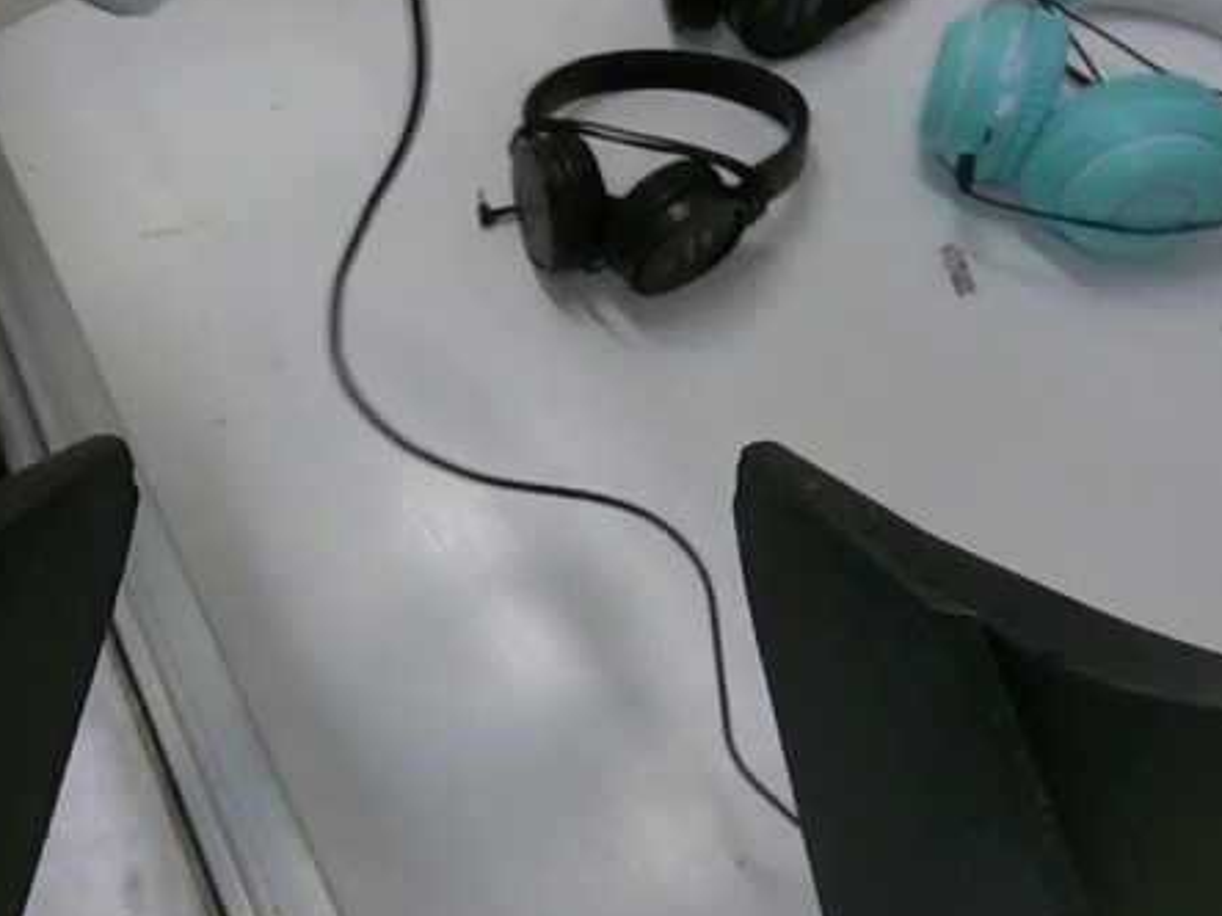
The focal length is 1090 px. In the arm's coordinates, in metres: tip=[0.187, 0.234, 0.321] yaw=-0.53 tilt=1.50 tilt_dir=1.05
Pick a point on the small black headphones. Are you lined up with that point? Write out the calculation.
Small black headphones: at (682, 219)
Spot straight below the gripper: (605, 863)
Offset right in the image ≈ 0.055 m
Offset up in the image ≈ 0.250 m
Image right, in the arm's axes = (cos(yaw), sin(yaw)) = (cos(-0.53), sin(-0.53)) = (0.863, -0.506)
Image up, in the arm's axes = (-sin(yaw), cos(yaw)) = (0.506, 0.863)
Move = offset right × image right + offset up × image up = 0.055 × (0.863, -0.506) + 0.250 × (0.506, 0.863) = (0.174, 0.188) m
Goal = tip + move = (0.187, 0.234) + (0.174, 0.188) = (0.361, 0.422) m
Length of the move = √(0.174² + 0.188²) = 0.256 m
Lined up (within 0.02 m)? 0.256 ≥ 0.02, so no
